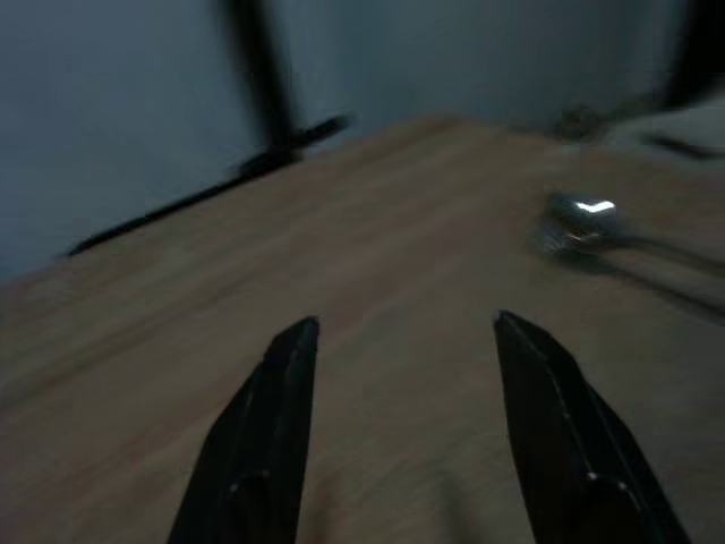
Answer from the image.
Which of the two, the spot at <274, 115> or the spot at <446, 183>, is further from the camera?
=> the spot at <274, 115>
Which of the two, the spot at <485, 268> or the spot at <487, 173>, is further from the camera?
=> the spot at <487, 173>
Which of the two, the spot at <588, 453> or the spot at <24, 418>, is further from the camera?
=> the spot at <24, 418>
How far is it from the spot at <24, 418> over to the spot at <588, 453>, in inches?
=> 12.1 inches
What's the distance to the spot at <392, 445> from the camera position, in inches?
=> 8.5 inches
